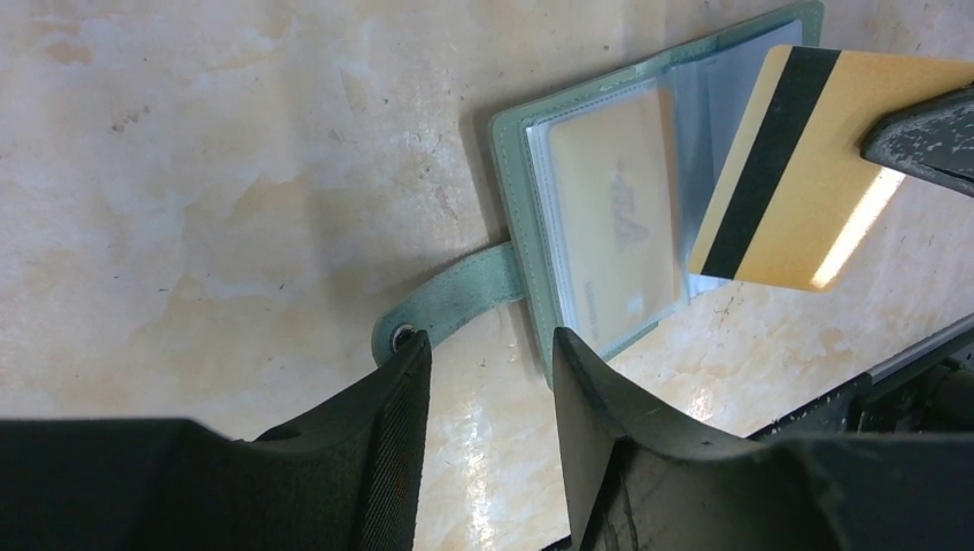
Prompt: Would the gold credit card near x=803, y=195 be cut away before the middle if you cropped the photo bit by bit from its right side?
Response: yes

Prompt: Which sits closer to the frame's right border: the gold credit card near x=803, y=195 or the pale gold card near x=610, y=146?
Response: the gold credit card

